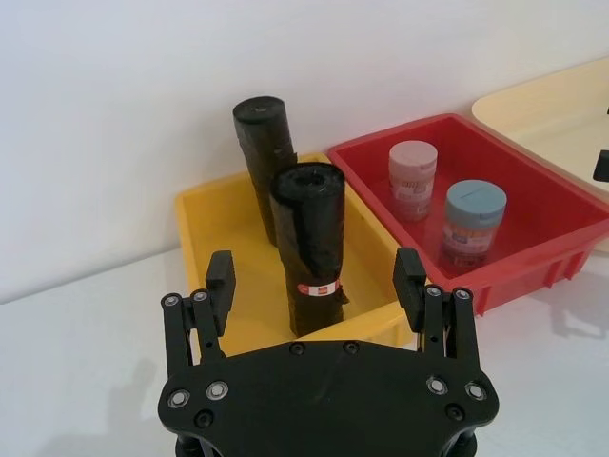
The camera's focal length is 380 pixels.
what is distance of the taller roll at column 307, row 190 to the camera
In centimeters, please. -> Depth: 23.4 centimeters.
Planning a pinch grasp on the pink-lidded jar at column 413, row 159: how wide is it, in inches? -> The pink-lidded jar at column 413, row 159: about 1.8 inches.
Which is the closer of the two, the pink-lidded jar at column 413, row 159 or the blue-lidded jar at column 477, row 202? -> That would be the blue-lidded jar.
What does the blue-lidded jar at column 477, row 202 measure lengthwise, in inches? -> Best guess, 3.3 inches.
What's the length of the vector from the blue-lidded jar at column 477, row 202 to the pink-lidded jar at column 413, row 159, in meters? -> approx 0.086 meters
